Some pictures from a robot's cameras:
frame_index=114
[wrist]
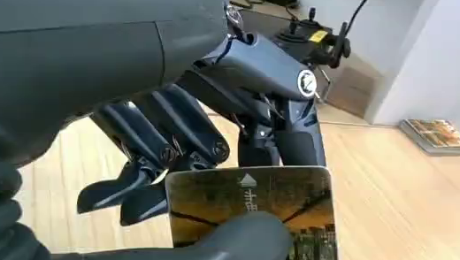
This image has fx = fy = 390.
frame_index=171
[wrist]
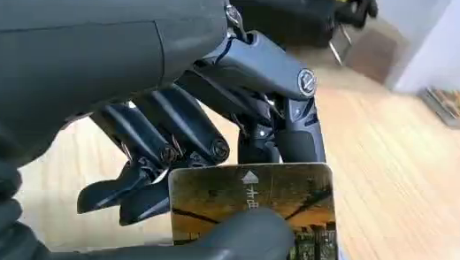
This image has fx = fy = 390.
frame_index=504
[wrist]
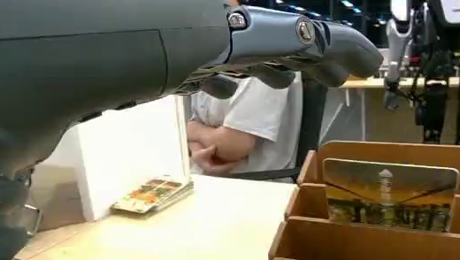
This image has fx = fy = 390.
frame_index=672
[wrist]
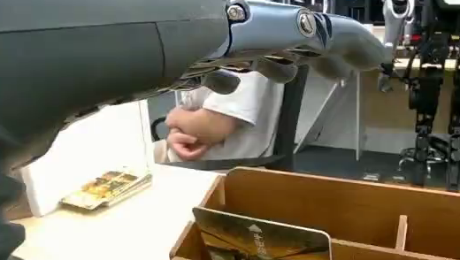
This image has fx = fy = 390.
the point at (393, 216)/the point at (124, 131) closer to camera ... point at (393, 216)
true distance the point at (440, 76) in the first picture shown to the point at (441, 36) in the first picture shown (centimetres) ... 5.3
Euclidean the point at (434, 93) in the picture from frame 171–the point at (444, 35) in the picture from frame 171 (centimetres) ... 6.8
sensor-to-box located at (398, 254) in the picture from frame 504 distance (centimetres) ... 16.6
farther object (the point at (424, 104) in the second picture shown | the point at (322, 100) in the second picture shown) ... point at (424, 104) in the second picture shown
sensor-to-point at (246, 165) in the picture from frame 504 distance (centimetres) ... 88.8
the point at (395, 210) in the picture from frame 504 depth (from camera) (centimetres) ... 16.4
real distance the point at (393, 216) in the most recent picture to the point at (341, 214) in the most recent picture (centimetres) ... 2.5
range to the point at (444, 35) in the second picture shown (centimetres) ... 40.0
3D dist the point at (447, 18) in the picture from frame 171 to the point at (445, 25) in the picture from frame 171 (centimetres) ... 0.8
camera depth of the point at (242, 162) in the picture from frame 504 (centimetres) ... 89.3
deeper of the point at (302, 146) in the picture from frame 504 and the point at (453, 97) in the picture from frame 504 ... point at (453, 97) in the picture from frame 504
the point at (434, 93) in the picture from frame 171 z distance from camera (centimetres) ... 43.3
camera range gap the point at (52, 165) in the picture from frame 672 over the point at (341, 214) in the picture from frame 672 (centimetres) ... 30.2
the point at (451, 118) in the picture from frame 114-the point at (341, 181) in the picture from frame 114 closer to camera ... point at (341, 181) in the picture from frame 114
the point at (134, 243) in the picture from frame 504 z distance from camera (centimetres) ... 42.3
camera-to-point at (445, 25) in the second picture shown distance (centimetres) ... 39.0
